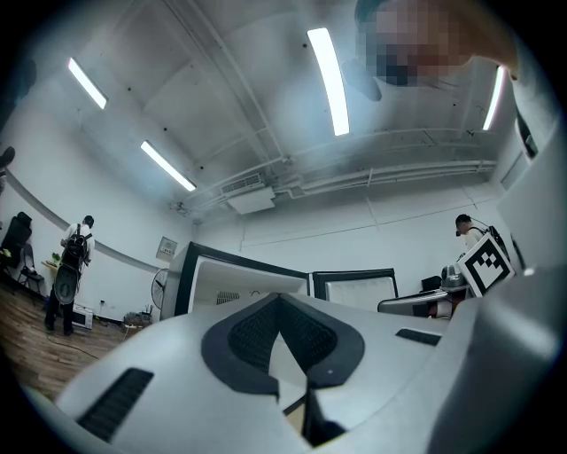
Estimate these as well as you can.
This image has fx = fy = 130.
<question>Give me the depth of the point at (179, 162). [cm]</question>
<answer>226.5 cm</answer>
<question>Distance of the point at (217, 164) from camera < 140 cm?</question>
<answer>nope</answer>
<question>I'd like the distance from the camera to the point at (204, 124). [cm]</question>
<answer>173.4 cm</answer>
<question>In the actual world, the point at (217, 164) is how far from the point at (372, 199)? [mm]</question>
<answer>3224 mm</answer>
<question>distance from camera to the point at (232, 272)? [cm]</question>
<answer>31.1 cm</answer>
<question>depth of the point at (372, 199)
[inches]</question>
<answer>91.6 in</answer>
